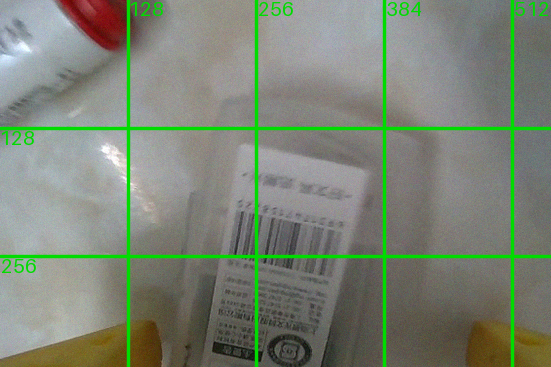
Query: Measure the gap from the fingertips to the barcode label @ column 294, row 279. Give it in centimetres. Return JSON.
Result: {"estimate_cm": 2.7}
